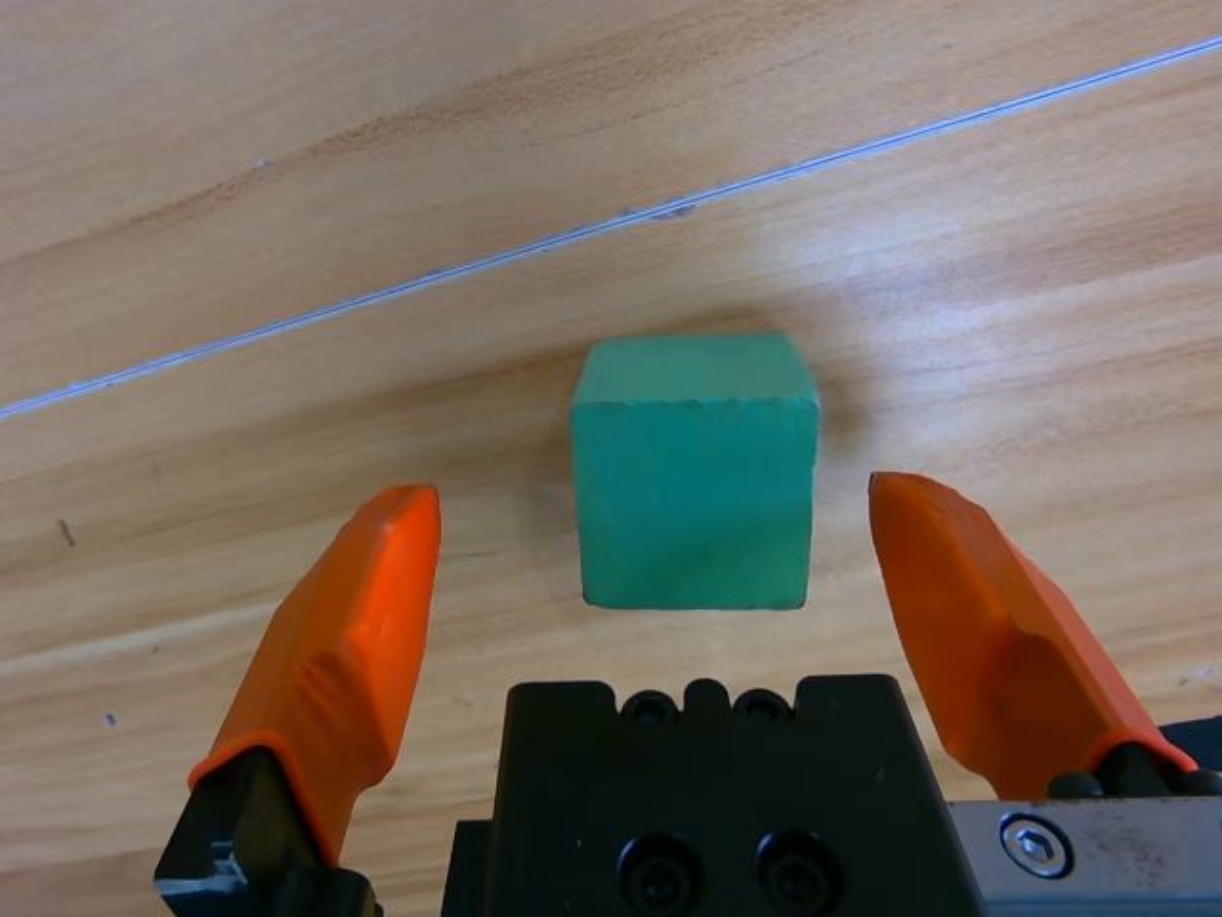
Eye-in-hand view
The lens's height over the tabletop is 0.155m.
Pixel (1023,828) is 0.105m above the tabletop.
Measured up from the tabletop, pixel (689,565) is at 0.041m.
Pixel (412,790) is 0.000m above the tabletop.
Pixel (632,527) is 0.041m above the tabletop.
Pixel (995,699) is 0.076m above the tabletop.
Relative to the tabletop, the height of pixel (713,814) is 0.108m.
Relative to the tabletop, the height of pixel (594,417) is 0.040m.
